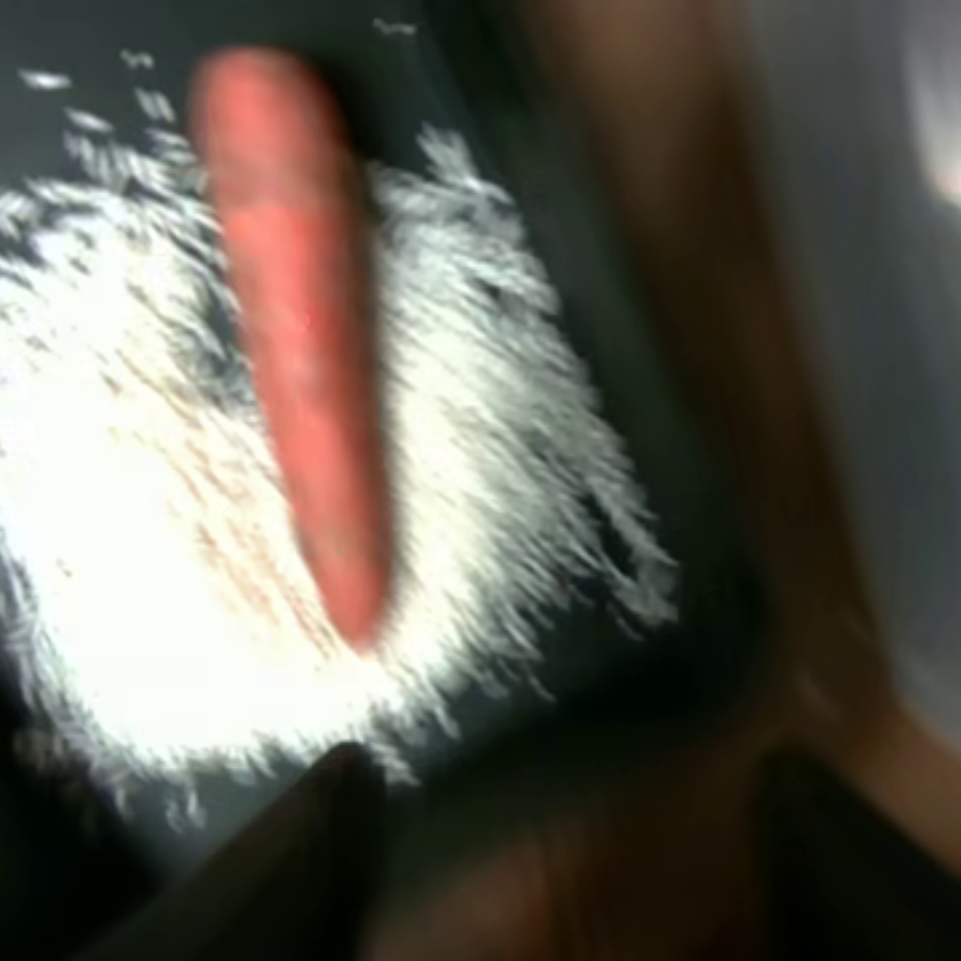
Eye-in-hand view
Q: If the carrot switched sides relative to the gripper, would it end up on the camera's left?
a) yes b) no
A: b)
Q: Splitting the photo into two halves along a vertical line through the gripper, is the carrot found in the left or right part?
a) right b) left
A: b)
